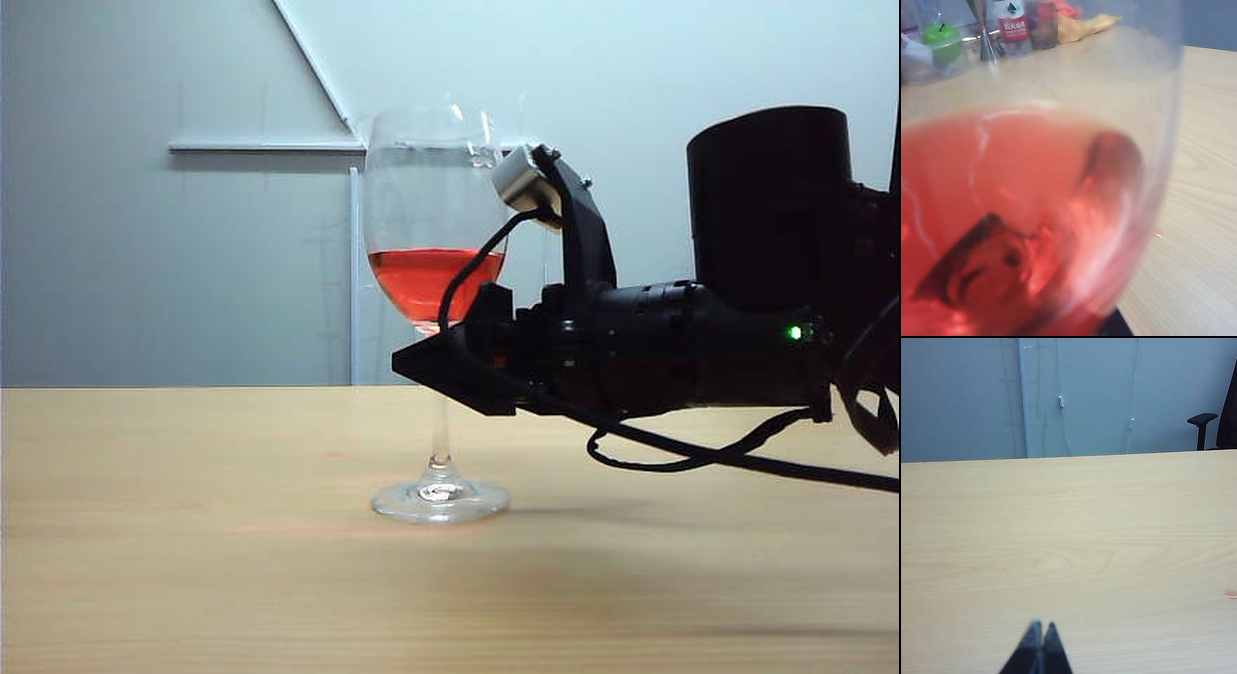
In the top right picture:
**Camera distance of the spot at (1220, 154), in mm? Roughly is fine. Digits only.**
294

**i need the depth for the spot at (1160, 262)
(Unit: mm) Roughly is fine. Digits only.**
200

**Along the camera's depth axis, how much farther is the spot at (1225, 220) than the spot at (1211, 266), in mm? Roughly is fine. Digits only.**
30

